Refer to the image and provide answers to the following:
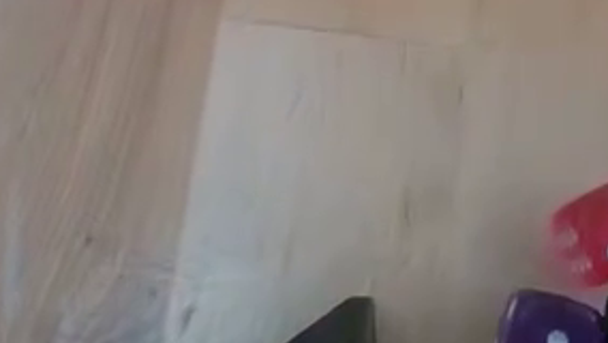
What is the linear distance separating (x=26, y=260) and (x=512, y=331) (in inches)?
3.05

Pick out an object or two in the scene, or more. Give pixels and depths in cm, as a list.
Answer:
- tiny purple die (549, 341): 9.7 cm

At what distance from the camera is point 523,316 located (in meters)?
0.100

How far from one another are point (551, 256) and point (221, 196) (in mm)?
56

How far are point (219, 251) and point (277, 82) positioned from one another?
30mm

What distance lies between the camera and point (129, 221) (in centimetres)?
11.9

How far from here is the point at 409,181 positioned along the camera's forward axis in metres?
0.116

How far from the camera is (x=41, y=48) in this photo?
12.9 centimetres

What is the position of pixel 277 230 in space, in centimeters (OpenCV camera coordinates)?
(-0.4, 1.0, 11.6)

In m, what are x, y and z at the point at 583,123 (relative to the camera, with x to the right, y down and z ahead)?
(0.049, -0.009, 0.116)

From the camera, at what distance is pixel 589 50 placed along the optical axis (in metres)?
0.119

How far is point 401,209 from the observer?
11.5 cm

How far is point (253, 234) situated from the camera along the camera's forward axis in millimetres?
117

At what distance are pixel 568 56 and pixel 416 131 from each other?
31 mm

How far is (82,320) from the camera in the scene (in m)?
0.116
